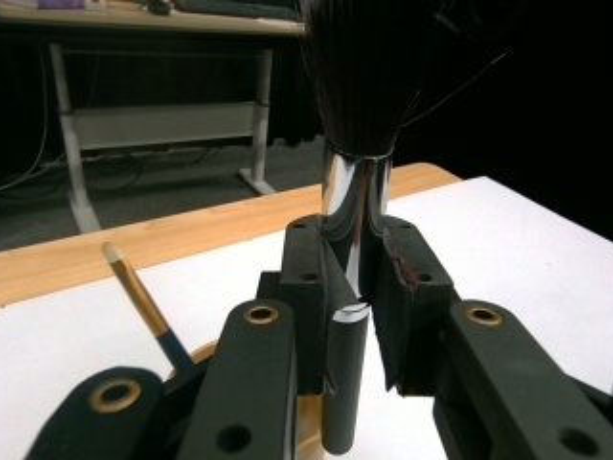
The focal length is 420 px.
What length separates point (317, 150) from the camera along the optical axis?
2.551m

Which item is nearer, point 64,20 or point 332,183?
point 332,183

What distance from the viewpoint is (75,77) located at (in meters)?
1.376

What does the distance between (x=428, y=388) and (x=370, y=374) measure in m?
0.219

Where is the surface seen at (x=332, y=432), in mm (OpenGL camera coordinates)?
(7, -55, -112)

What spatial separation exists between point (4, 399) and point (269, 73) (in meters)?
1.620

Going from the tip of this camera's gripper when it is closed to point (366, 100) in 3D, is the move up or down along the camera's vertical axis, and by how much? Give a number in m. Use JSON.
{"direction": "up", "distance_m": 0.030}

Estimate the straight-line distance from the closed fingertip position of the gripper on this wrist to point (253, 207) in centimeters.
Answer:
38.4

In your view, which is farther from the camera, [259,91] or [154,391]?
[259,91]

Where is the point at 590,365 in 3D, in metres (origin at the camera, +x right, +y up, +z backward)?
(0.224, -0.106, -0.325)

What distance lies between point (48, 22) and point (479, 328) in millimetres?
1025

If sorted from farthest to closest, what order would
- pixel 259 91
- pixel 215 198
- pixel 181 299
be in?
1. pixel 215 198
2. pixel 259 91
3. pixel 181 299

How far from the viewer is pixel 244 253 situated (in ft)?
1.250

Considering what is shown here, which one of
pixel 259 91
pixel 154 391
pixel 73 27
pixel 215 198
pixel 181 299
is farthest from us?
pixel 215 198

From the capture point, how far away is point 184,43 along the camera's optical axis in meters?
0.981

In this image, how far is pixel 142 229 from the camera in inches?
16.80

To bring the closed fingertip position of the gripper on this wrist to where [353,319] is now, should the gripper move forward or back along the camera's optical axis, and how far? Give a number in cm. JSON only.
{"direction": "back", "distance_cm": 2.5}

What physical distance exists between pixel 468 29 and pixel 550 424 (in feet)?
5.182

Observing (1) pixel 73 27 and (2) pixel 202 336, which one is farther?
(1) pixel 73 27

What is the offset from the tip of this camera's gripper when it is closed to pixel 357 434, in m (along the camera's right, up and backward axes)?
(0.021, -0.116, -0.136)

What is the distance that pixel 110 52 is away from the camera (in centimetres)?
140.6

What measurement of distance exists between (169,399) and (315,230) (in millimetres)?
49

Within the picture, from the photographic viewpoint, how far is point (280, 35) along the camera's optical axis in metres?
1.126

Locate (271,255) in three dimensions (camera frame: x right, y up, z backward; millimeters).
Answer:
(-33, -24, -384)

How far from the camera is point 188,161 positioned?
7.000 ft

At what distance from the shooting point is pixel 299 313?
7.7cm

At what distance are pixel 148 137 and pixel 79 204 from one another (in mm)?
355
